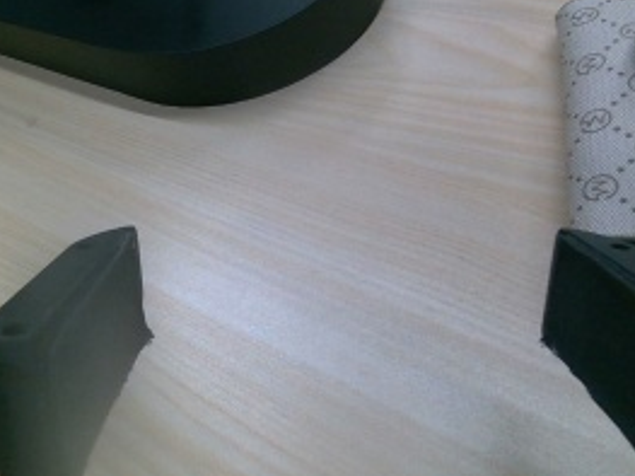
proximity winner the spot at (218,368) vs the spot at (592,453) = the spot at (592,453)
farthest of the spot at (73,279) and the spot at (208,387) = the spot at (208,387)
deeper object, the spot at (235,329) vs the spot at (339,465) = the spot at (235,329)
true distance the spot at (411,274) to the spot at (592,453) = 0.065 meters
est. distance the spot at (208,387) to the spot at (339,465) = 0.044 meters
